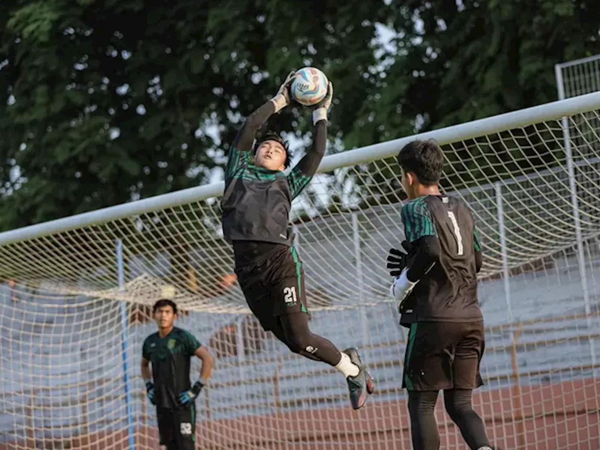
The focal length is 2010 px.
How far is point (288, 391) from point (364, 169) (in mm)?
7495

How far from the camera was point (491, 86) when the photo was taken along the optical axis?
77.4ft

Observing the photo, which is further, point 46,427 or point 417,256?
point 46,427

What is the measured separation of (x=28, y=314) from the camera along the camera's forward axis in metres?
28.1

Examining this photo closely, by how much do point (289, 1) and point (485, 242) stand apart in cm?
1057

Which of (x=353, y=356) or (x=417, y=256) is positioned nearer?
(x=417, y=256)

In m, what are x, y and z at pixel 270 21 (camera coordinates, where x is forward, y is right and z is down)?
(28.11, -0.41, -2.85)

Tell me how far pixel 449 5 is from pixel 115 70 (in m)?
7.11

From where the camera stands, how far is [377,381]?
2099 centimetres

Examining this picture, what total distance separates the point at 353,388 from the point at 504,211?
556 cm

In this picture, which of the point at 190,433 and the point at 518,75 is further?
the point at 518,75

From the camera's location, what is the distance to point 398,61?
87.8ft

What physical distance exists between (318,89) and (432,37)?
16.3m

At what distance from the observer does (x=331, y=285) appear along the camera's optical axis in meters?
17.6

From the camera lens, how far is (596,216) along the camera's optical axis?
1473 centimetres

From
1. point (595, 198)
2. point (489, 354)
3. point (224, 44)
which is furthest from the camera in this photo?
point (224, 44)

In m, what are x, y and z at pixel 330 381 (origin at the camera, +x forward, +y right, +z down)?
(23.02, 0.35, 1.79)

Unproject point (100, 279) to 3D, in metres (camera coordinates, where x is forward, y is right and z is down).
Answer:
(18.70, -1.86, 0.51)

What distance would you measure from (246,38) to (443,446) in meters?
12.7

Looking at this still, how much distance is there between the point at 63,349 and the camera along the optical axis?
27.3 metres

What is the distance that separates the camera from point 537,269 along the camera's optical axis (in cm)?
1977

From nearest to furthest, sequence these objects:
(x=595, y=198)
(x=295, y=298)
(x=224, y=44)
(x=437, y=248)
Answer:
1. (x=437, y=248)
2. (x=295, y=298)
3. (x=595, y=198)
4. (x=224, y=44)

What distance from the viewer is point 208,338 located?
24.2 metres
